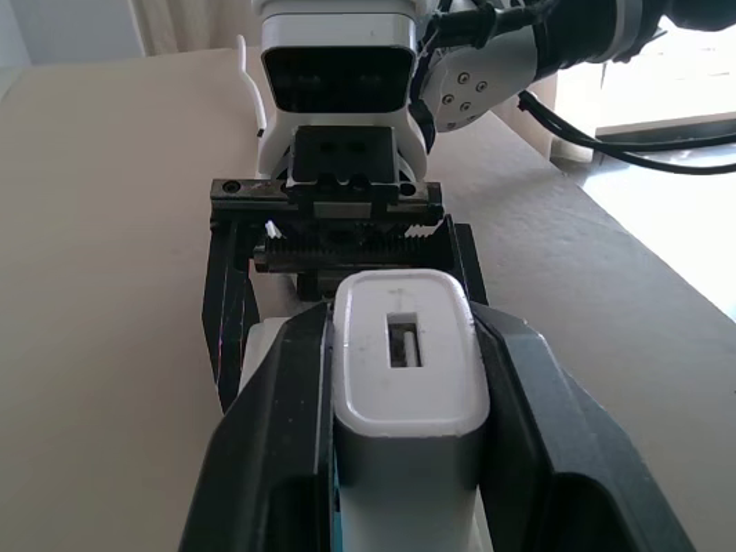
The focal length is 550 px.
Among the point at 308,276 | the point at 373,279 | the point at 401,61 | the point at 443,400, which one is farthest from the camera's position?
the point at 308,276

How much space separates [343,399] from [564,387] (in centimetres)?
2.8

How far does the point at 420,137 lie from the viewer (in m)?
0.193

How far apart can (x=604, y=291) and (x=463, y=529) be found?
15.8 cm

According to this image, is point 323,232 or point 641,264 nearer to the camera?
point 323,232

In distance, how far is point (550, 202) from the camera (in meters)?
0.276

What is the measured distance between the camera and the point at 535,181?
0.969 feet

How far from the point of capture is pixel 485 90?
263 millimetres

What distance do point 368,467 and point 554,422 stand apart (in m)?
0.025

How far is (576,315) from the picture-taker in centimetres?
20.6

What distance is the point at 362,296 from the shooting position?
9.2 cm

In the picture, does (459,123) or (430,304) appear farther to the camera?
(459,123)

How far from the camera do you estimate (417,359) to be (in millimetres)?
81

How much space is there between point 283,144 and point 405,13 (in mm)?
68

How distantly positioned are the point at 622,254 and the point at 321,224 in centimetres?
13.9

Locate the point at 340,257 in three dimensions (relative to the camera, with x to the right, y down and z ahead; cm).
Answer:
(-1.0, -0.6, 18.9)

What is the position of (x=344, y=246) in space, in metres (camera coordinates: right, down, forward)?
(-0.008, -0.010, 0.188)

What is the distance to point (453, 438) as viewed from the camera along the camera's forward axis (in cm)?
7.1

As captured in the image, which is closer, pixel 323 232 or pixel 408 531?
pixel 408 531

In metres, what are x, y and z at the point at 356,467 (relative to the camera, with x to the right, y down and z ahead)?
(-0.002, 0.026, 0.074)

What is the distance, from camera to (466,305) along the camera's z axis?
0.294ft

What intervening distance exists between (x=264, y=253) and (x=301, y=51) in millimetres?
70

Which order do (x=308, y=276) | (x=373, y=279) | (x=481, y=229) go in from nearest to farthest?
(x=373, y=279) < (x=308, y=276) < (x=481, y=229)
